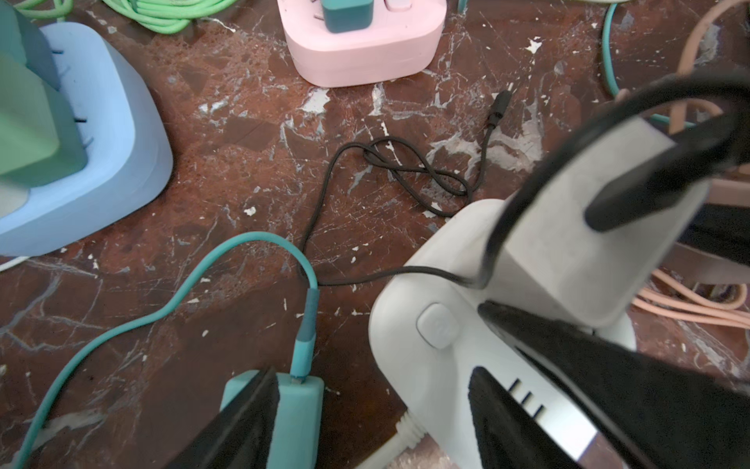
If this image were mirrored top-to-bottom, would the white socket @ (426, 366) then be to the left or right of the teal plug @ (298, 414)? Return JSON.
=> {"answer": "right"}
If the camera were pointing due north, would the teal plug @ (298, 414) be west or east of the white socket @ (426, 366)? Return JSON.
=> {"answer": "west"}
